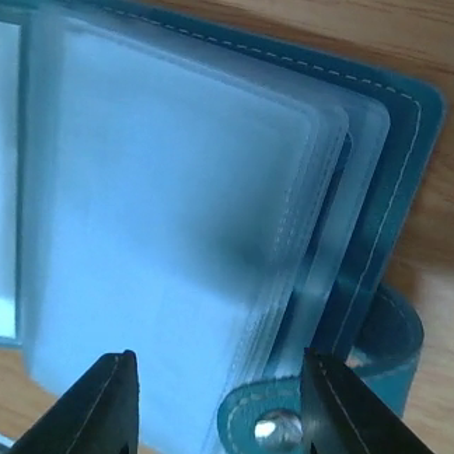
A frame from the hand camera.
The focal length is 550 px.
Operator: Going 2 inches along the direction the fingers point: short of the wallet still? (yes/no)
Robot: No.
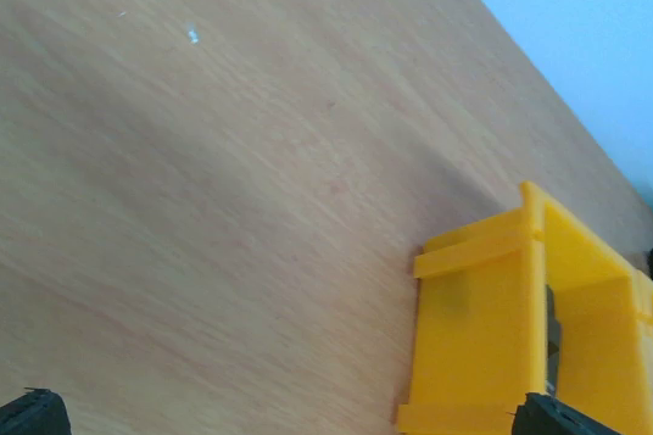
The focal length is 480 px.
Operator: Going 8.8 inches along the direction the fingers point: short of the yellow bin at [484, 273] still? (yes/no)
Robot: No.
